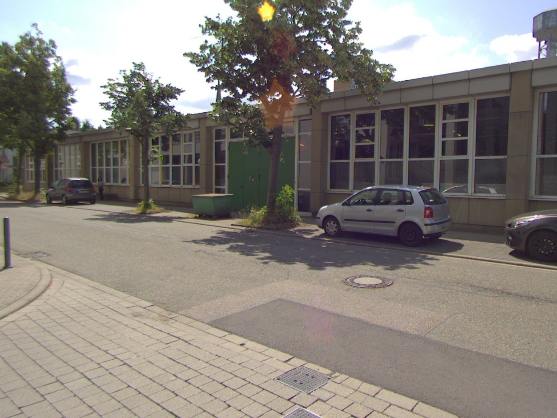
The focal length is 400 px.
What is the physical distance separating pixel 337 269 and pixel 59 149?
36.1 meters

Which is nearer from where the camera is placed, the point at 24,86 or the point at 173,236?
the point at 173,236

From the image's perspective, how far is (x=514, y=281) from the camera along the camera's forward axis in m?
6.05

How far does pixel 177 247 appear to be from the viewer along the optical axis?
925 centimetres

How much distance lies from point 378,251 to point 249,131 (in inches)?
283

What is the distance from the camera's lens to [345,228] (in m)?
11.2

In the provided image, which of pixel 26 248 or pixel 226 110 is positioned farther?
pixel 226 110

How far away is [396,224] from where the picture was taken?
9974 mm

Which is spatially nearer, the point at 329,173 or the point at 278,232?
the point at 278,232

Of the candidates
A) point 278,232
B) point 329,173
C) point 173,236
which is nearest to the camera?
point 173,236

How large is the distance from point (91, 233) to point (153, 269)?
494 centimetres

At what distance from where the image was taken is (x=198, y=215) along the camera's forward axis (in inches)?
667

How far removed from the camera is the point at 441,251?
8.85 meters

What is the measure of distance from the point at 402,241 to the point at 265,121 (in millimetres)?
7126

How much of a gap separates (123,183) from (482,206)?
2354 cm

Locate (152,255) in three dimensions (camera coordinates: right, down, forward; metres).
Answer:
(-2.60, 0.92, 8.58)

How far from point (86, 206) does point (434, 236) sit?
1725 cm

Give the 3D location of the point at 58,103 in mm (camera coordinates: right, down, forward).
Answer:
(-14955, -6967, 28594)

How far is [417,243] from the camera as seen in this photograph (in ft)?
31.9

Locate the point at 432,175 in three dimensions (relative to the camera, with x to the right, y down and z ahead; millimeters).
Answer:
(5345, -1115, 13400)

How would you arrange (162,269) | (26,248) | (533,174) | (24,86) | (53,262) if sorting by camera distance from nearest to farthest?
1. (162,269)
2. (53,262)
3. (26,248)
4. (533,174)
5. (24,86)

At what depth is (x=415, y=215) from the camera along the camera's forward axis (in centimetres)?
957

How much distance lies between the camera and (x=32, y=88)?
28.6 m
